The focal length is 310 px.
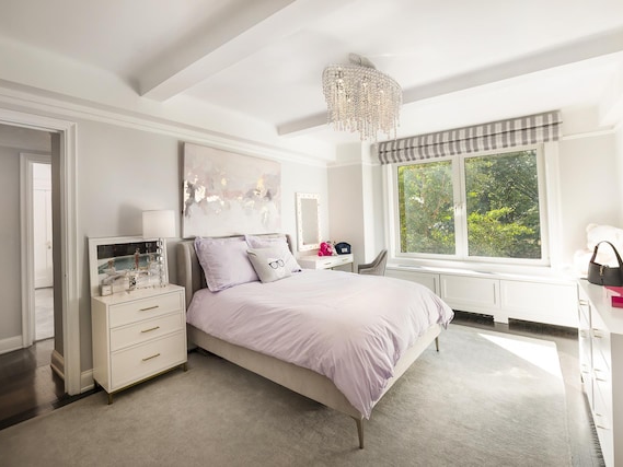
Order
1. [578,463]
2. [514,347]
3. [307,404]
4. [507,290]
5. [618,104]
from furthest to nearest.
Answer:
[507,290] > [514,347] > [618,104] > [307,404] > [578,463]

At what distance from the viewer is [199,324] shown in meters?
2.75

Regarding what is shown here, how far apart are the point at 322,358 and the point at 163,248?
6.28 feet

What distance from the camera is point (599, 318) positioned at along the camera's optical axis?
1567 millimetres

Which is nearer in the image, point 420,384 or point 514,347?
point 420,384

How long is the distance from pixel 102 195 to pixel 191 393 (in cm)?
178

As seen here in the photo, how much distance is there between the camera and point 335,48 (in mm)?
2247

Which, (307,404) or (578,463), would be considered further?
(307,404)

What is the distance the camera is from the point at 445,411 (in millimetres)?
2116

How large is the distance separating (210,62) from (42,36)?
1.08m

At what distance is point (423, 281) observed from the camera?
4.37 metres

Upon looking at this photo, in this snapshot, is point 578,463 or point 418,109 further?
point 418,109

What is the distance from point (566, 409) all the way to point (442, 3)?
2.71 m

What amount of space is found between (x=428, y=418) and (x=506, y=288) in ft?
7.87

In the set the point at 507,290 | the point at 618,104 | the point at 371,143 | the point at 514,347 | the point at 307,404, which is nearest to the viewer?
the point at 307,404

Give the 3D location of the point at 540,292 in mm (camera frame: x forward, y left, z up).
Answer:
(3570, -2603, -672)

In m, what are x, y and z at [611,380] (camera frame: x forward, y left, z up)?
(1.36, -1.30, -0.63)

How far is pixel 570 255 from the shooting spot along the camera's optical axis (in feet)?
11.7

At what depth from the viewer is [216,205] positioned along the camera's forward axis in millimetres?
3459

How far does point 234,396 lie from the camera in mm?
2335

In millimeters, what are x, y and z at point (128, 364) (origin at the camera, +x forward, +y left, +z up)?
(2359, 1394, -1000)

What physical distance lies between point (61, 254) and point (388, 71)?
3.09 metres

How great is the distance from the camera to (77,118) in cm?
248
